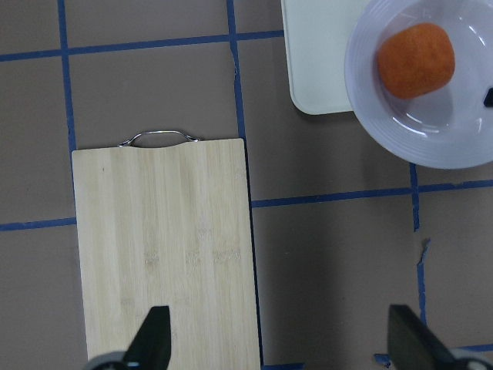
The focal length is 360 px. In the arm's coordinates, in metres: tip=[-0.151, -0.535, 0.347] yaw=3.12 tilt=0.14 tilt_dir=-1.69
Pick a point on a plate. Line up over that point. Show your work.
Plate: pixel (441, 129)
Where the gripper would land: (256, 232)
Error right in the image: about 0.205 m
Error up in the image: about 0.124 m
Image right, in the arm's axes = (cos(yaw), sin(yaw)) = (cos(3.12), sin(3.12)) = (-1.000, 0.022)
Image up, in the arm's axes = (-sin(yaw), cos(yaw)) = (-0.022, -1.000)
Move = error right * image right + error up * image up = 0.205 * (-1.000, 0.022) + 0.124 * (-0.022, -1.000) = (-0.208, -0.119) m
Target = tip + move = (-0.151, -0.535) + (-0.208, -0.119) = (-0.359, -0.654) m
Distance to move = sqrt((-0.208)^2 + (-0.119)^2) = 0.240 m
Lined up already (within 0.02 m)? 0.240 >= 0.02, so no
